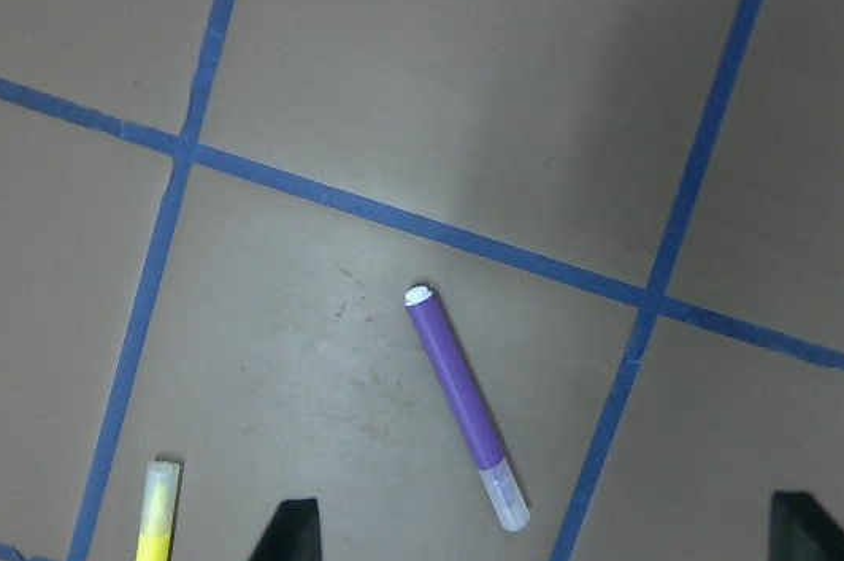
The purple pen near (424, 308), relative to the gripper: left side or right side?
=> Pretty sure it's left.
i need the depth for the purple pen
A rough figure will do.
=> 14 inches from the camera.
